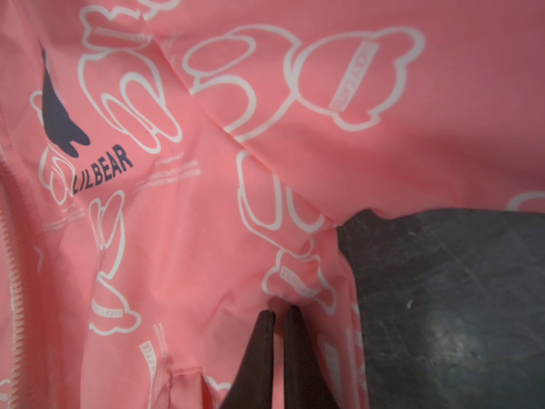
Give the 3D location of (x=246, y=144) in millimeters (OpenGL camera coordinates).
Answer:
(-9, 19, -77)

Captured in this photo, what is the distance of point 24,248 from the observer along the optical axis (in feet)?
0.476

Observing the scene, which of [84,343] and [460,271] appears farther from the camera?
[84,343]

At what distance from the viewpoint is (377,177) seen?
0.232ft

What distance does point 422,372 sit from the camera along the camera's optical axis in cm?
8.2

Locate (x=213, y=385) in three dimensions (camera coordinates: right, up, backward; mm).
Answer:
(-26, -73, -101)

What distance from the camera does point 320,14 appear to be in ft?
0.218

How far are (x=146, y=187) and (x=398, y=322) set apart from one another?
0.113 metres

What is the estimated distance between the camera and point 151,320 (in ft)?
0.369

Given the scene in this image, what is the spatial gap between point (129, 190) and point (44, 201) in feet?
0.280

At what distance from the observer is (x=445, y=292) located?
0.257 ft

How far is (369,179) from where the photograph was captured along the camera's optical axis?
0.072 metres

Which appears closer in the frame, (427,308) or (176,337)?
(427,308)

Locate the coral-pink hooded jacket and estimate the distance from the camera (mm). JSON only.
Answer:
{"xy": [173, 227], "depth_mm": 98}

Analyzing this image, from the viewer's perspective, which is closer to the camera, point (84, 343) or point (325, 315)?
point (325, 315)

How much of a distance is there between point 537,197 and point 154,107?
12.9cm

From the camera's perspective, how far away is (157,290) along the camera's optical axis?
107 mm
